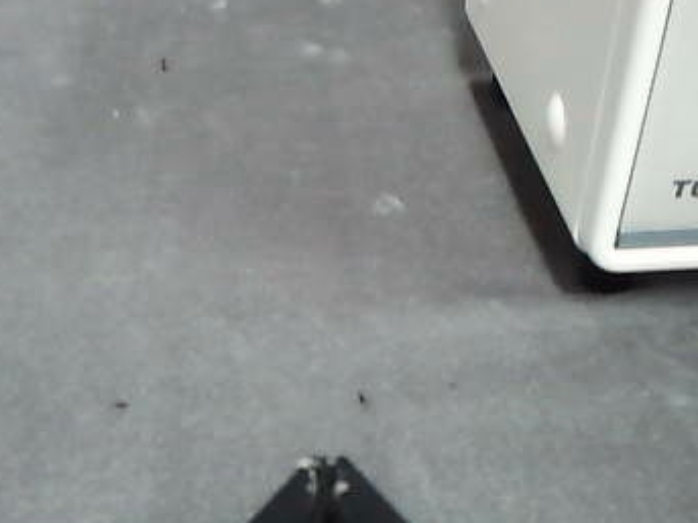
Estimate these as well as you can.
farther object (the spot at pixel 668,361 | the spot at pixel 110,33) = spot at pixel 110,33
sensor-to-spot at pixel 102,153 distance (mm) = 401
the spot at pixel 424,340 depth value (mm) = 300
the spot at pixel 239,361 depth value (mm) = 292
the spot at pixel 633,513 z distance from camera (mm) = 244
